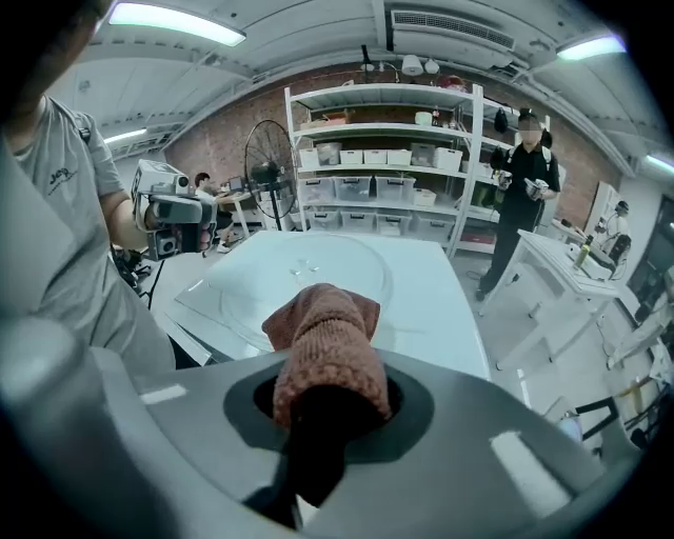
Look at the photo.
Which of these is closer to the viewer: point (191, 278) or point (293, 197)?
=> point (191, 278)
How far is point (429, 181) from where the picture was taken, in metres? No need to be exact. Number only.
=> 1.9
i need the depth for point (396, 204)
In metres, please. No need to be exact. Number only.
=> 1.7
Checking: how far is point (396, 204) from point (429, 181), in metres? No need to be exact. Number only.
=> 0.8
How far away from the viewer does point (417, 139) sit, in metres? No need to be exact. Number only.
=> 1.6
From this vantage point, how far off is point (422, 228), in metres? No need to be exact. Number only.
=> 1.8
